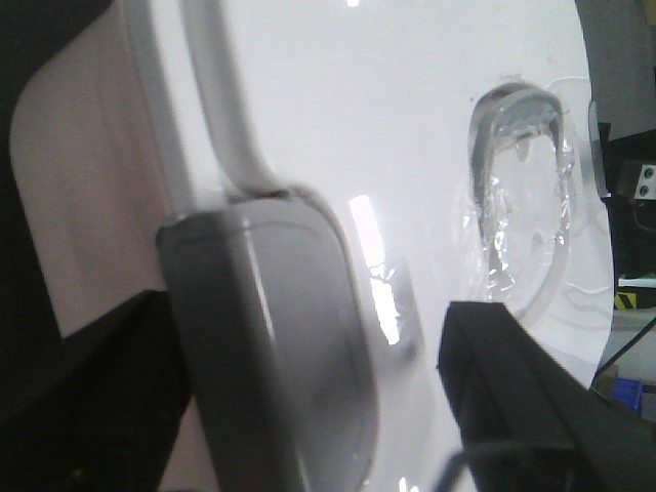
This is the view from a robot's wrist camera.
> Now determine: point (128, 344) or the white lid @ (349, 101), which is farther from the camera?
The white lid @ (349, 101)
> how far is it the white lid @ (349, 101) to point (211, 158)
Measure in inches.
1.6 inches
> Give me the range from the camera to point (362, 152). Measure in inches.
4.8 inches
> the depth at point (154, 52)? Measure in inches.
3.6 inches
> Please tell me the depth of point (462, 436) as seen from the camera. Measure in inches.
3.6 inches
> closer one? point (169, 35) / point (186, 427)
Point (169, 35)
